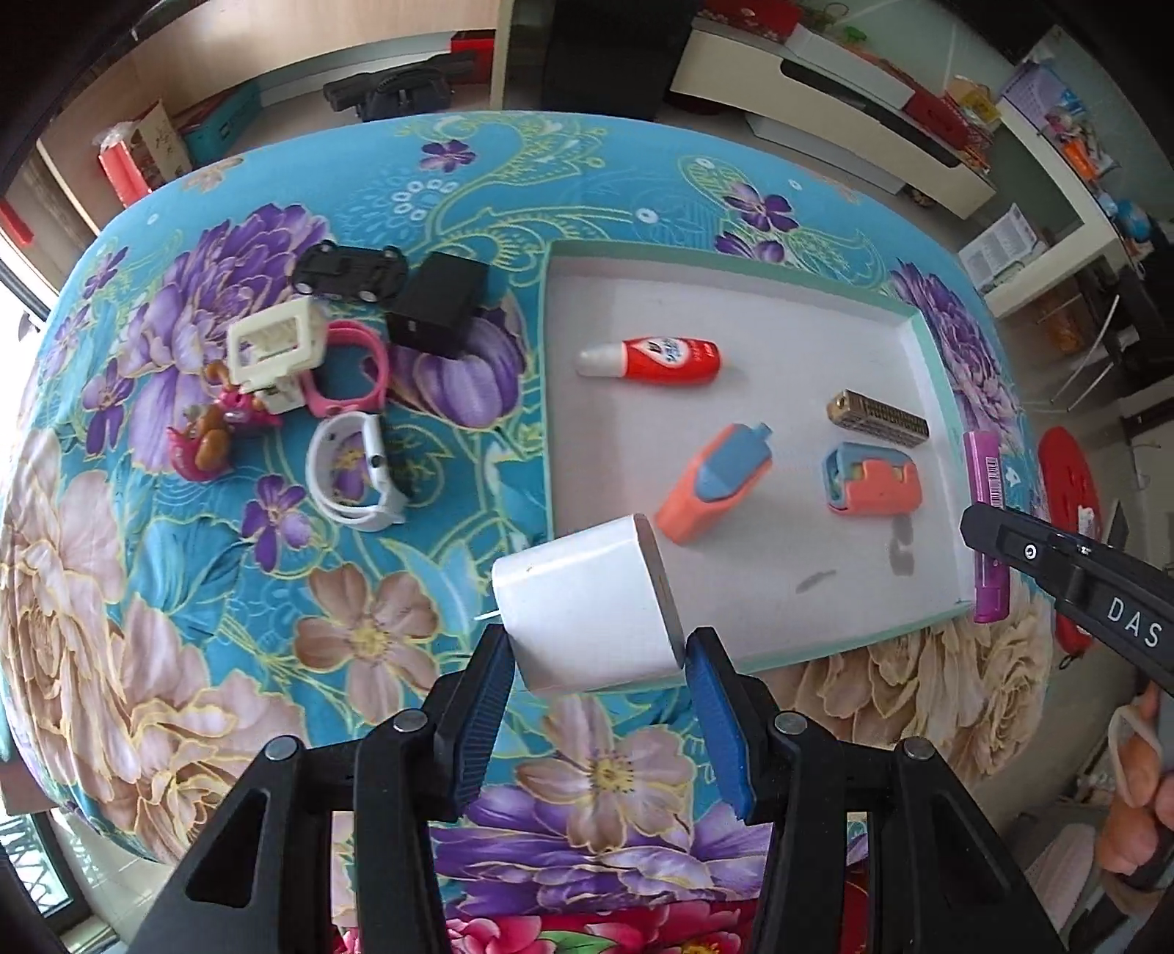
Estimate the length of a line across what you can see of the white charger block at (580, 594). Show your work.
Real span: about 4.3 cm
Opposite edges: (563, 536), (610, 688)
Span in pixels = sqrt((610 - 563)^2 + (688 - 536)^2) = 159 px
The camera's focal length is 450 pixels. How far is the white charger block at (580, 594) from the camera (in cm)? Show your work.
Depth = focal length * real span / span in pixels = 450 * 4.3 / 159 = 12.2 cm
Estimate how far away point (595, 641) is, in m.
0.111
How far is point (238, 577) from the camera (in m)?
0.176
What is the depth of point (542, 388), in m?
0.195
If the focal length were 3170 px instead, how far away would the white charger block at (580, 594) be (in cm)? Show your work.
Depth = focal length * real span / span in pixels = 3170 * 4.3 / 159 = 85.7 cm
